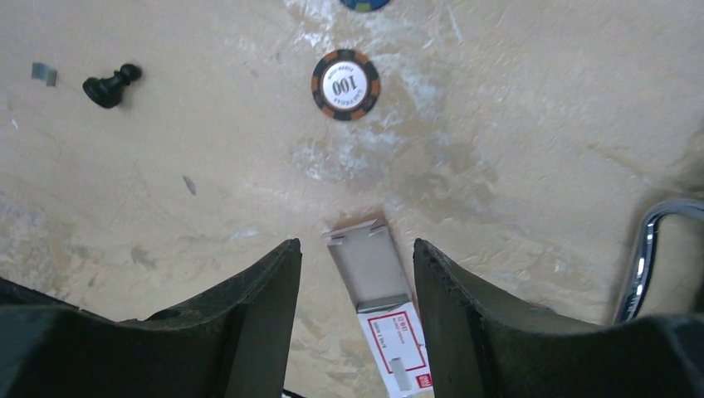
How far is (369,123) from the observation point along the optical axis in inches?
8.34

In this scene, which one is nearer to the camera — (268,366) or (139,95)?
(268,366)

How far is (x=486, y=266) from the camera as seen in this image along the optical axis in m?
0.221

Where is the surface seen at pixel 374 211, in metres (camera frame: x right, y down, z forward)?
(0.010, 0.005, 0.226)

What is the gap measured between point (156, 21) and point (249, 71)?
0.223ft

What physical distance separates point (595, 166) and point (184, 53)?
250mm

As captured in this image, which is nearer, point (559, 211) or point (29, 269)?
point (559, 211)

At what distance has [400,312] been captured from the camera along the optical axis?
229 mm

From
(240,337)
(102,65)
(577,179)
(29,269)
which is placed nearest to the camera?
(240,337)

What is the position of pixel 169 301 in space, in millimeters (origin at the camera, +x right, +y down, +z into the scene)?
(-148, 76, 280)

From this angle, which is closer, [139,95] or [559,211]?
[559,211]

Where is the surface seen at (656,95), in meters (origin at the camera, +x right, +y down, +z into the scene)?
(0.150, -0.055, 0.179)

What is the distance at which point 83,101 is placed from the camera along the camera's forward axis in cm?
24.8

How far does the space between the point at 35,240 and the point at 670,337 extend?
0.393 metres

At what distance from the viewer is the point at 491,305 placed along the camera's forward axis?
0.251ft

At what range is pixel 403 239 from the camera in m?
0.227

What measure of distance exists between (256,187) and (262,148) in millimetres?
27

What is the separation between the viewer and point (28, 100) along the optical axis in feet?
0.843

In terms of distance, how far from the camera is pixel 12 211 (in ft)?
0.949

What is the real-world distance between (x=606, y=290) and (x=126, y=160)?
0.324 metres

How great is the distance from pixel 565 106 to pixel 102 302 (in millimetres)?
364

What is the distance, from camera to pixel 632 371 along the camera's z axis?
0.033 meters

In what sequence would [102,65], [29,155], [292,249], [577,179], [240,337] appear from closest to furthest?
1. [240,337]
2. [292,249]
3. [577,179]
4. [102,65]
5. [29,155]
